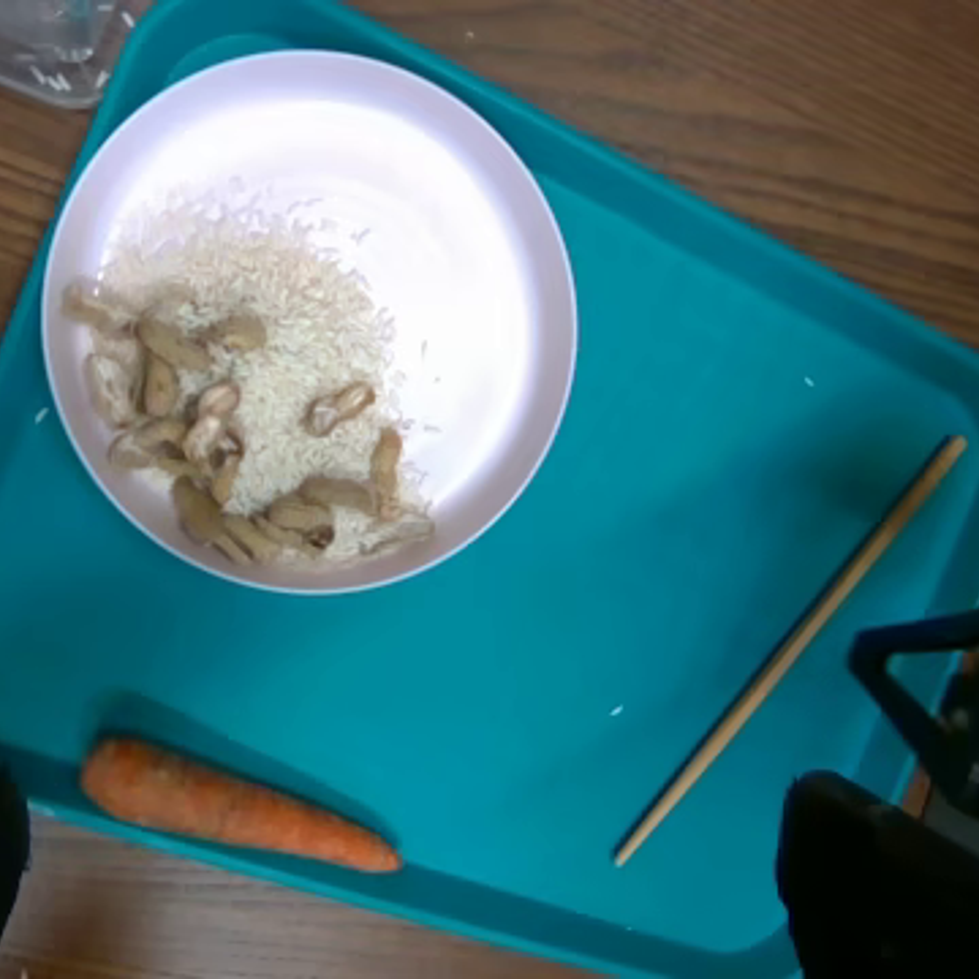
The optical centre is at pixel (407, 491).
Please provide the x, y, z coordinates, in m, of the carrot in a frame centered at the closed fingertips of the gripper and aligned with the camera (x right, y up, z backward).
(-0.088, -0.070, -0.213)
